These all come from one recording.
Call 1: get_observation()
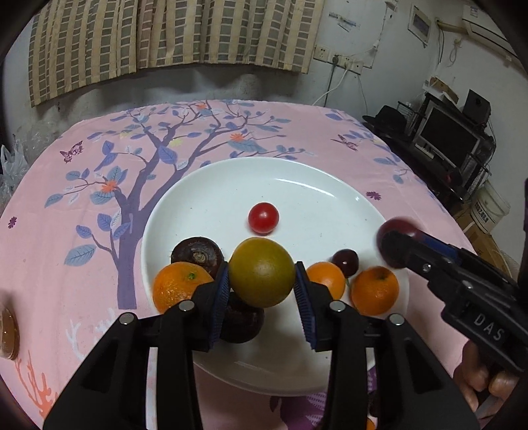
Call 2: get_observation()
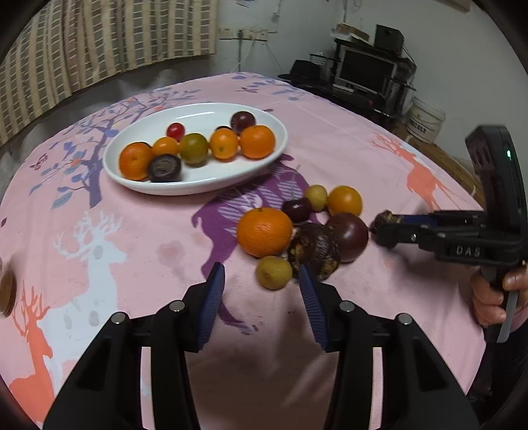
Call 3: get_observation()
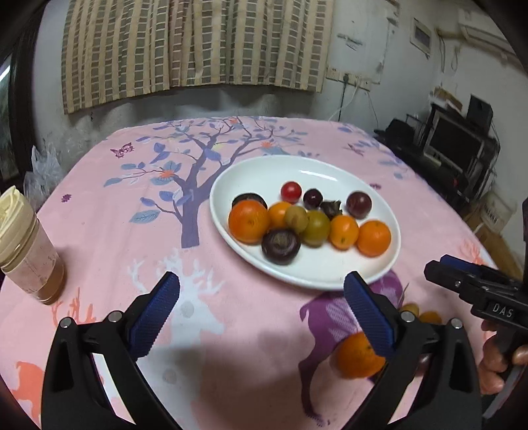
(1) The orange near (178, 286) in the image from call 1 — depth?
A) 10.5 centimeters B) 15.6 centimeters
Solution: A
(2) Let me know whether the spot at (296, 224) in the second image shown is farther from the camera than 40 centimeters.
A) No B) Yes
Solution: A
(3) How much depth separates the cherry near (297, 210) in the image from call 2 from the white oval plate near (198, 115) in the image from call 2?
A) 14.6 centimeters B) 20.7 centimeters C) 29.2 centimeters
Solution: A
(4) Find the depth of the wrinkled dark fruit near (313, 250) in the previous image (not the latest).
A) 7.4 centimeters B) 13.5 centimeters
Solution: B
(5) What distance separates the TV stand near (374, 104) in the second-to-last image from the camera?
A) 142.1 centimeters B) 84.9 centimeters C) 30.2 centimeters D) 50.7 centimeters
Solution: B
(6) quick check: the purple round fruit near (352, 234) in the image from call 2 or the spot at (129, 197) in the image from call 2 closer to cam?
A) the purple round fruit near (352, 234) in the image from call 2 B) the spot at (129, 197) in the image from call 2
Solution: A
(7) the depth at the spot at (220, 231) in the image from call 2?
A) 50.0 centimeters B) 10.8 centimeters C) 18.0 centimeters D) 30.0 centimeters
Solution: C
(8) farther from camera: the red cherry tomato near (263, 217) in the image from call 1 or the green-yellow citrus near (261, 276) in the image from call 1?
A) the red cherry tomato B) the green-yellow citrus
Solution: A
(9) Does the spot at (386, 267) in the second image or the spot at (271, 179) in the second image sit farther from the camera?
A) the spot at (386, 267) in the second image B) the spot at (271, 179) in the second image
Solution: B
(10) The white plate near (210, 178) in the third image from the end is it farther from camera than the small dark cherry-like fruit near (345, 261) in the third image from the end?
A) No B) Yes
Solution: B
